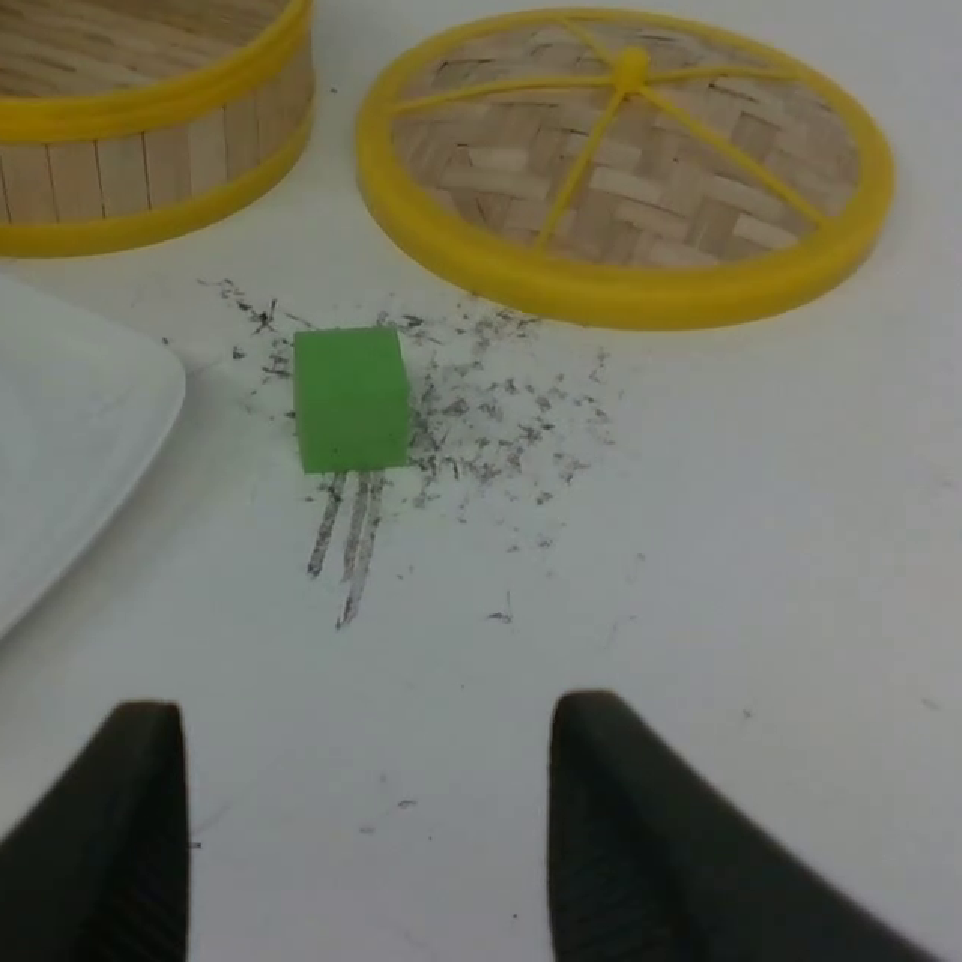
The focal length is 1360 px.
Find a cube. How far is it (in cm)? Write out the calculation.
Location: (350, 373)
Edges: (348, 329), (357, 470)
Size in pixels = sqrt((357 - 348)**2 + (470 - 329)**2) = 141 px
Physical size ~ 4.7 cm
Distance from the camera = focal length * physical size / size in pixels = 1360 * 4.7 / 141 = 45.3 cm
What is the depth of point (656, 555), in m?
0.429
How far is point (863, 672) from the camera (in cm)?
39.7
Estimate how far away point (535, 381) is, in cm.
48.9
